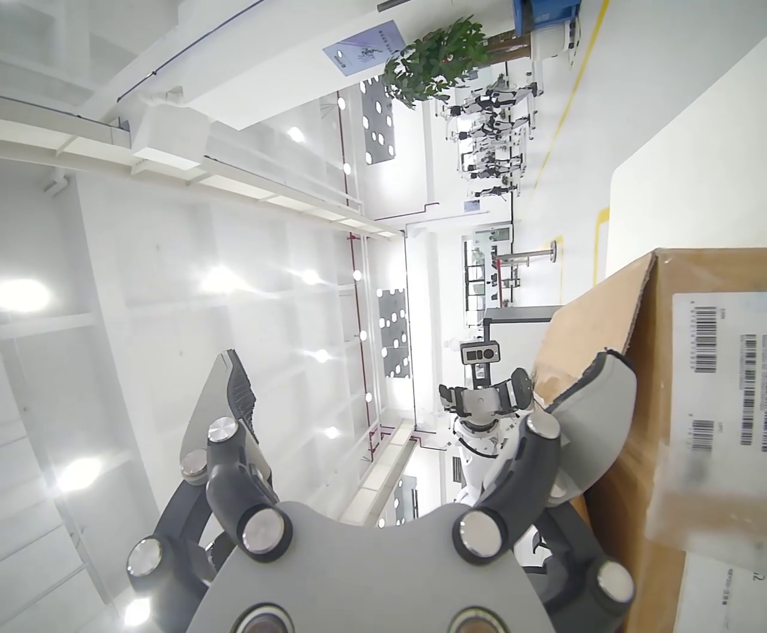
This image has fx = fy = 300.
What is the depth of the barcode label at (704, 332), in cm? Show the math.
True size ≈ 3.2 cm
Edges: (704, 306), (704, 373)
Apparent size = 373 - 306 = 67 px
Distance from the camera = focal length · true size / apparent size = 300 · 3.2 / 67 = 14.3 cm
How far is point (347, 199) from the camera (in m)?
5.675
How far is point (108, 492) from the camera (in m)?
2.764
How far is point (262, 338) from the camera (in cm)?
424.1
